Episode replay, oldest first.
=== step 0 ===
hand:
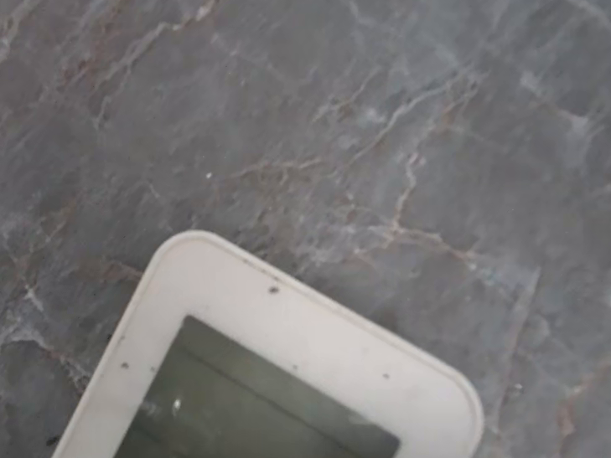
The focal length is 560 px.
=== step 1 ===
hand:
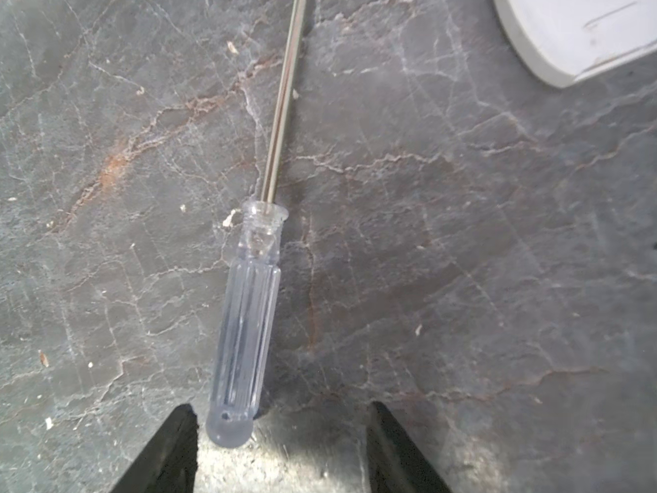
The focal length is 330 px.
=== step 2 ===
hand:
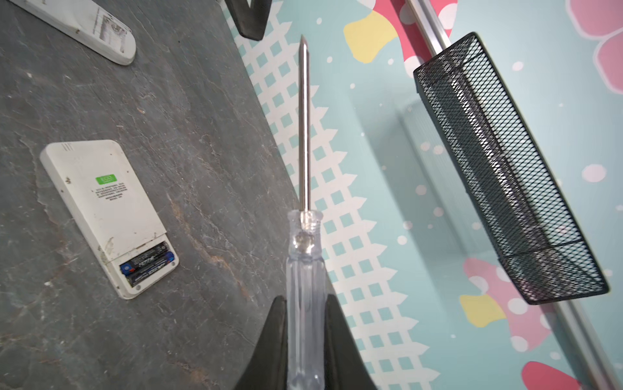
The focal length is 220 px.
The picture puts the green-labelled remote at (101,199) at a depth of 19.4 centimeters.
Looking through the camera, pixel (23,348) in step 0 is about 9.7 centimeters away.
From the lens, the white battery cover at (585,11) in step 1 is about 10.3 centimeters away.
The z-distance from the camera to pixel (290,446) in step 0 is 8.6 centimeters.
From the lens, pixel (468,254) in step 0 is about 10.9 centimeters away.
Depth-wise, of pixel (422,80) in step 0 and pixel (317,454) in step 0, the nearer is pixel (317,454) in step 0.
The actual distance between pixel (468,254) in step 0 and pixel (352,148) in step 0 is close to 2.6 centimeters.
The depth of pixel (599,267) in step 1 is 10.5 centimeters.
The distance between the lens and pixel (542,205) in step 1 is 10.7 centimeters.
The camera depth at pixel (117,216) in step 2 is 19.9 centimeters.
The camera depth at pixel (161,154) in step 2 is 28.0 centimeters.
